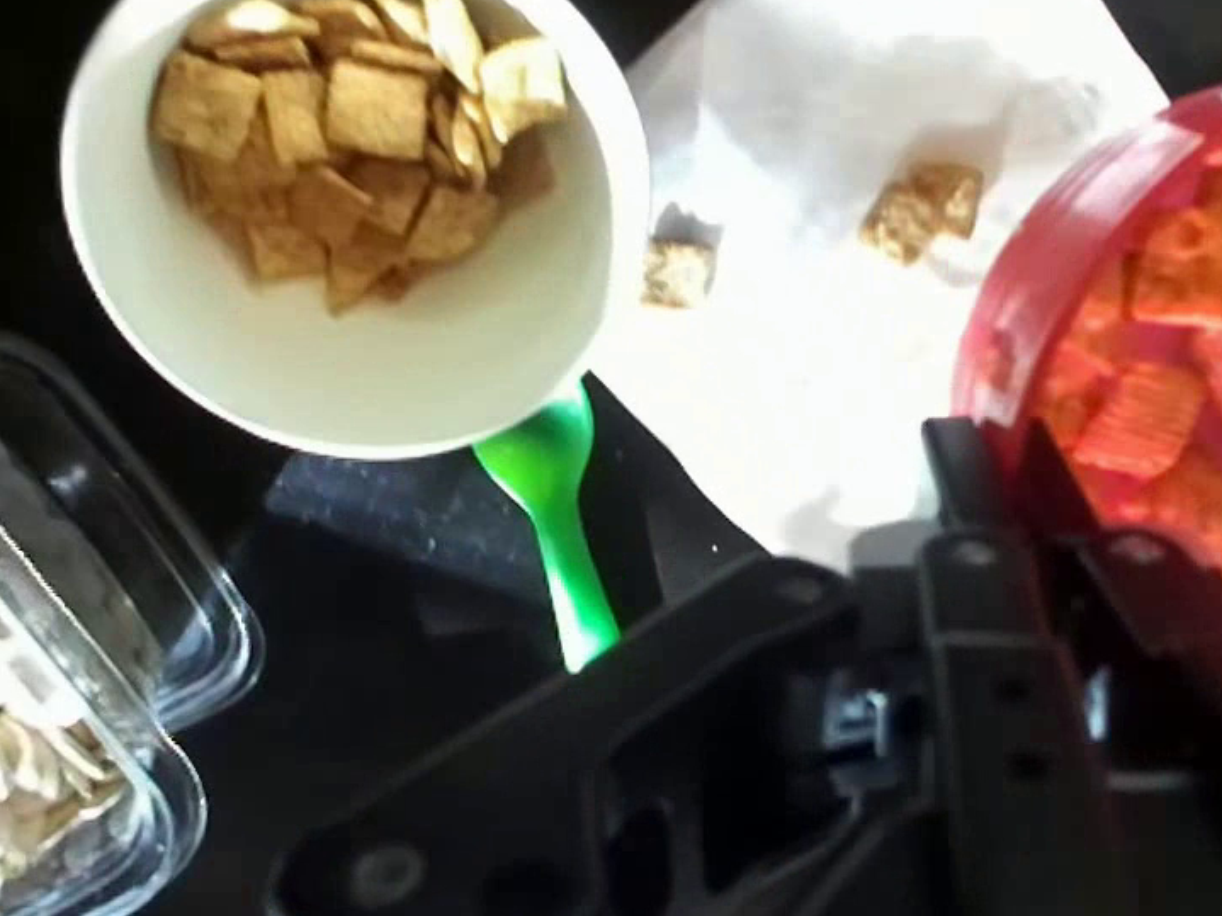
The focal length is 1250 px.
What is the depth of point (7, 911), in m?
0.305
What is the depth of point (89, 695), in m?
0.283
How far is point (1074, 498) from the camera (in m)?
0.143
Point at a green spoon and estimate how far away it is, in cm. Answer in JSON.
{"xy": [534, 456], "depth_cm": 34.0}
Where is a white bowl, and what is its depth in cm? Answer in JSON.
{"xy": [413, 376], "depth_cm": 29.2}
